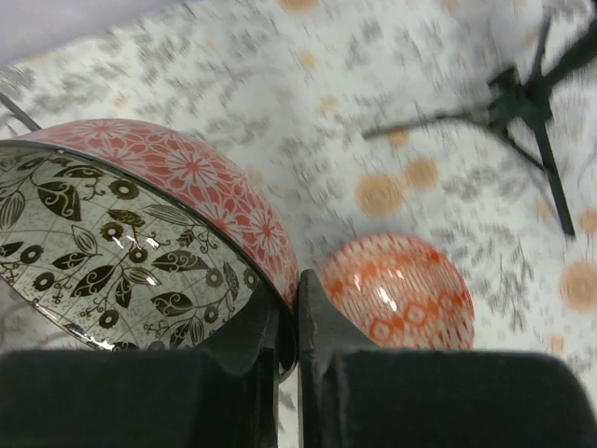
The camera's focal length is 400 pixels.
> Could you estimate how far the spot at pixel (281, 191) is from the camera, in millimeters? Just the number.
353
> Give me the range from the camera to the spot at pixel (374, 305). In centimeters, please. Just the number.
29.5
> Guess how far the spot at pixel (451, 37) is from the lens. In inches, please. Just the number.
14.2
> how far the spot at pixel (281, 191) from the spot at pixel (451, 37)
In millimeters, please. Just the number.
205
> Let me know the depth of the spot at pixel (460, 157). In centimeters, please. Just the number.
34.7
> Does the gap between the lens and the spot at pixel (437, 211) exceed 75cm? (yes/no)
no
